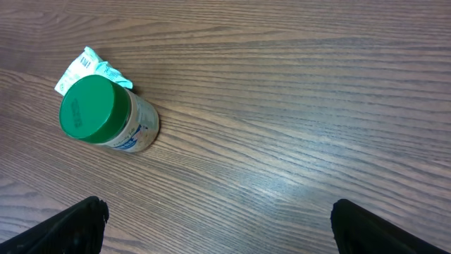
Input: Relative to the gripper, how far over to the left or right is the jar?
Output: 10.7 cm to the left.
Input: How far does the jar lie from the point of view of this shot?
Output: 21.0 cm.
